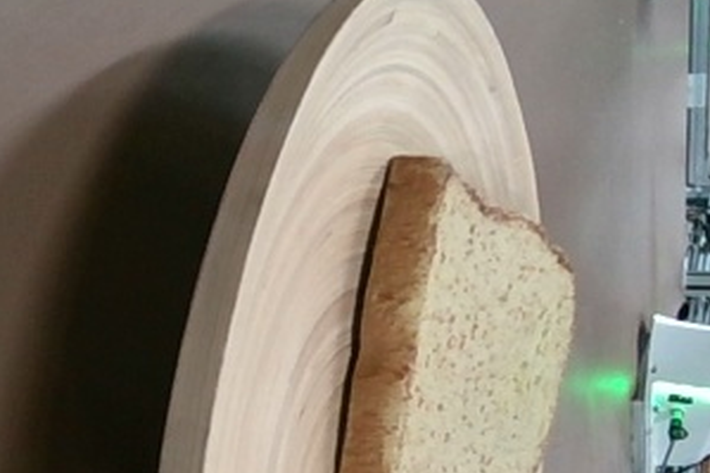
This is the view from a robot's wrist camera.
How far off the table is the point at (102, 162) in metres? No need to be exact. 0.00
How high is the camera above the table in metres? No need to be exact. 0.12
